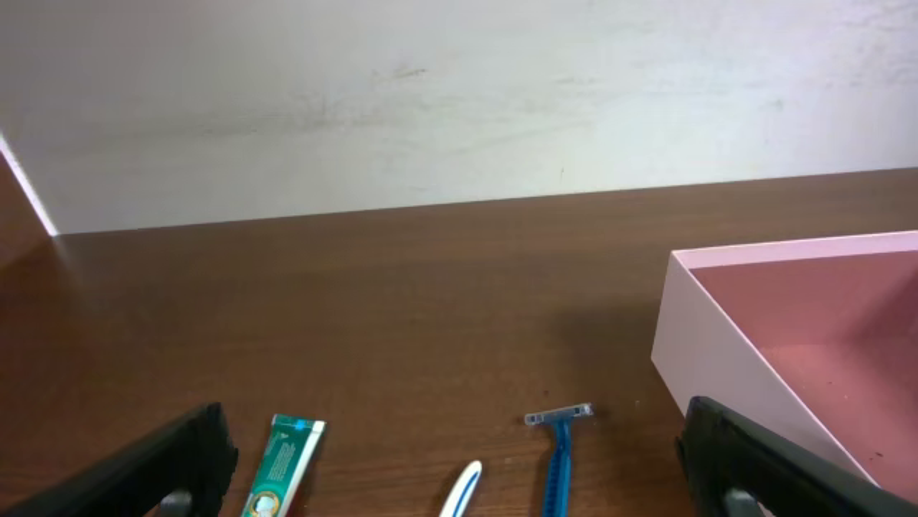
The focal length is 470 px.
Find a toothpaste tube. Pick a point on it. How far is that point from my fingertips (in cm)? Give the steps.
Where the fingertips would meet: at (455, 424), depth: about 9.5 cm
Toothpaste tube: at (294, 431), depth: about 29.9 cm
Ahead = object depth - fingertip depth = 29.9 - 9.5 = 20.4 cm
Right of the fingertips: about -10.6 cm
Down from the fingertips: about 7.7 cm
Distance = sqrt(ahead^2 + right^2 + down^2) = sqrt(20.4^2 + (-10.6)^2 + 7.7^2) = 24.2 cm
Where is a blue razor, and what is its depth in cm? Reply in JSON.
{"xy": [560, 417], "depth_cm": 29.3}
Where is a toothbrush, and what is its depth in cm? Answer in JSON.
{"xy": [461, 494], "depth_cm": 25.4}
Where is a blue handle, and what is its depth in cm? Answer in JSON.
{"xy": [560, 468], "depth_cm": 26.5}
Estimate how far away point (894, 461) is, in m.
0.261
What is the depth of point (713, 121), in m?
0.579
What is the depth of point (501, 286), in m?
0.444
